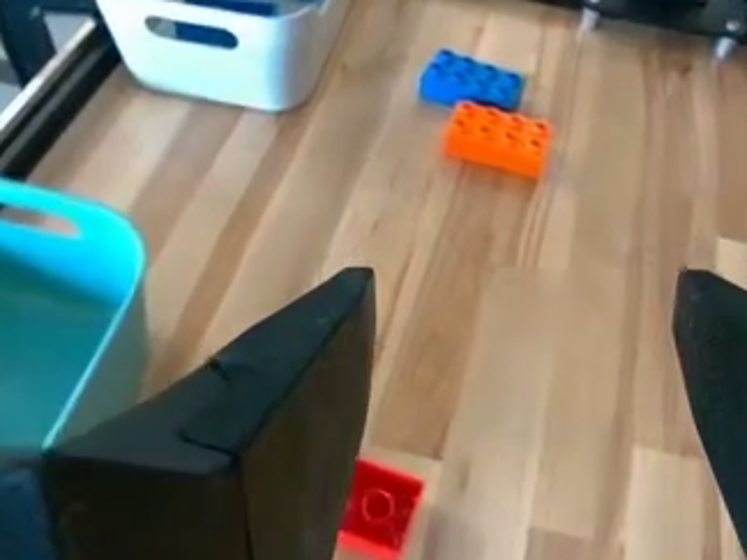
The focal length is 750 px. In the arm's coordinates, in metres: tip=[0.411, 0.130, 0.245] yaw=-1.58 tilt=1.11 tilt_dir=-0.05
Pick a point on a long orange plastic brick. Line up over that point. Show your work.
Long orange plastic brick: pixel (499, 139)
Going straight down, the gripper lands: below the image
Gap right in the image ≈ 0.024 m
Gap up in the image ≈ 0.273 m
Image right, in the arm's axes = (cos(yaw), sin(yaw)) = (cos(-1.58), sin(-1.58)) = (-0.009, -1.000)
Image up, in the arm's axes = (-sin(yaw), cos(yaw)) = (1.000, -0.009)
Move = gap right × image right + gap up × image up = 0.024 × (-0.009, -1.000) + 0.273 × (1.000, -0.009) = (0.273, -0.026) m
Target = tip + move = (0.411, 0.130) + (0.273, -0.026) = (0.684, 0.104) m
Distance to move = √(0.273² + (-0.026)²) = 0.274 m
Lined up before the move (within 0.02 m)? 0.274 ≥ 0.02, so no
